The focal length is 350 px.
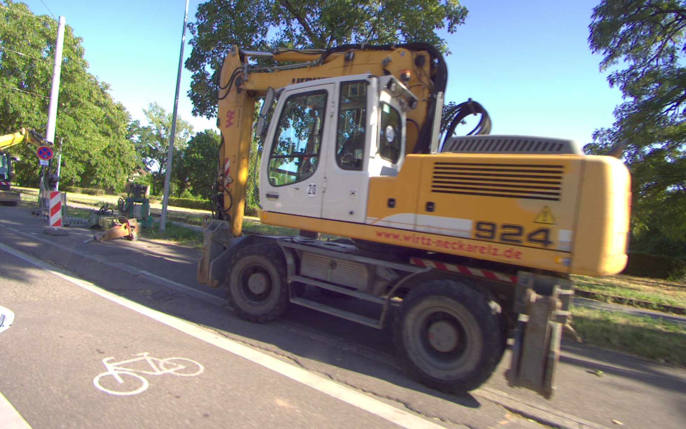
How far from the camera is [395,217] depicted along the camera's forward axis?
3888 mm

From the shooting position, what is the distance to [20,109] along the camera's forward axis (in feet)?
77.4

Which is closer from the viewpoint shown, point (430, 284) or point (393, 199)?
point (430, 284)

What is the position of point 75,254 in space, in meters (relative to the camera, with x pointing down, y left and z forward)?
(0.69, 6.38, 8.38)

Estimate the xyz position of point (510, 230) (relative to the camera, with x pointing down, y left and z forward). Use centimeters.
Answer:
(6, -155, 328)

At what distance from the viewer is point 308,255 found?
179 inches

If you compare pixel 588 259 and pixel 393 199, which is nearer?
pixel 588 259

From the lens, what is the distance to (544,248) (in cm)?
312

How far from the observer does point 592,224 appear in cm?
296

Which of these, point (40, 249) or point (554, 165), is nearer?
point (554, 165)

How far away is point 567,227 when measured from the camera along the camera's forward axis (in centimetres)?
305

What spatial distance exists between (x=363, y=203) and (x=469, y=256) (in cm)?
131

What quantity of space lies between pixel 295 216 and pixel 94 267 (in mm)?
5395

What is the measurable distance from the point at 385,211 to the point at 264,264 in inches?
74.7

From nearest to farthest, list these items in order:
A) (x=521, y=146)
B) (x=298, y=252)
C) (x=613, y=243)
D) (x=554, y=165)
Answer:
1. (x=613, y=243)
2. (x=554, y=165)
3. (x=521, y=146)
4. (x=298, y=252)

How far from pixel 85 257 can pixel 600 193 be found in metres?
9.70

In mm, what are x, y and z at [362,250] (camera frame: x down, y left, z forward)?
(353, -249, 4943)

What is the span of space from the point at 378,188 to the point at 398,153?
1.03 meters

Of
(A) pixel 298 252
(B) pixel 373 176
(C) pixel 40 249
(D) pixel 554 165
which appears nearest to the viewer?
(D) pixel 554 165

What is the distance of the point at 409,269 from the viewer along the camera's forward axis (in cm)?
380

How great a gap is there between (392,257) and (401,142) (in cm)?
150

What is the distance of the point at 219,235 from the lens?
5.45 metres

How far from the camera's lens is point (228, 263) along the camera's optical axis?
5583 millimetres
